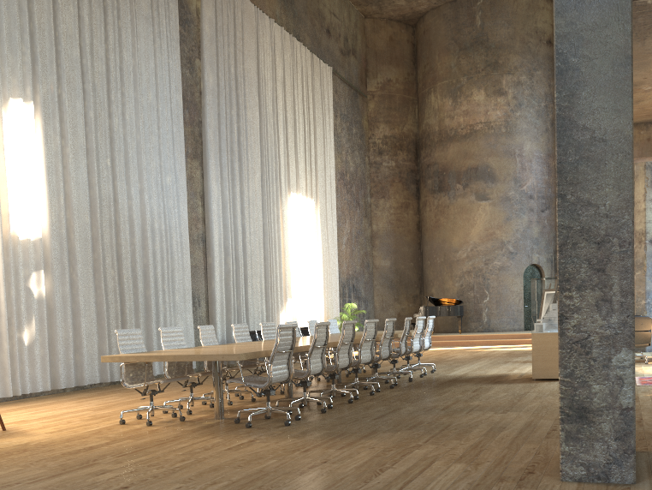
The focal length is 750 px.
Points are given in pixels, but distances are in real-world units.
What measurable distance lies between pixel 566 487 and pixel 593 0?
291 cm

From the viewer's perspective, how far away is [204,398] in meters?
8.91

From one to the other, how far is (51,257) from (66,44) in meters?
3.51

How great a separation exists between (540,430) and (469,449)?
3.64ft

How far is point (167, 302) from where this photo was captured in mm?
14763

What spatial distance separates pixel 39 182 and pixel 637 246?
504 inches

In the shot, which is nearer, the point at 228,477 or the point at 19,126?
the point at 228,477

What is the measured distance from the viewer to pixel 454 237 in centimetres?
2642

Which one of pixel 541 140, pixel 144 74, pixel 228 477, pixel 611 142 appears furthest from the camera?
pixel 541 140

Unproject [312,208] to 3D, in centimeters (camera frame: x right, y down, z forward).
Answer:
(-37, -101, 2211)

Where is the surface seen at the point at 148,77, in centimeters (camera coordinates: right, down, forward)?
(-333, -309, 1500)

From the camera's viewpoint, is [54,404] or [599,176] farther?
[54,404]

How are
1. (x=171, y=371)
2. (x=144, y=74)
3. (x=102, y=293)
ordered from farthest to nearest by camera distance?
1. (x=144, y=74)
2. (x=102, y=293)
3. (x=171, y=371)

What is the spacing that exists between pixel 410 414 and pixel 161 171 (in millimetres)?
8815

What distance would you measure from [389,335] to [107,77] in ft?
22.6

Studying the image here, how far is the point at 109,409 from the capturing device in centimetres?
941

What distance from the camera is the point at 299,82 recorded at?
2185 centimetres

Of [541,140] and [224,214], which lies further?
[541,140]

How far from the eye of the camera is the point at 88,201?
42.8 ft

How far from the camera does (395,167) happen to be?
28110 mm

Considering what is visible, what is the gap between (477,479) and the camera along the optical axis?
4.67 metres

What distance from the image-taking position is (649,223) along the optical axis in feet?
56.6

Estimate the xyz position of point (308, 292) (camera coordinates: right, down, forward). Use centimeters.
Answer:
(-49, 134, 2134)
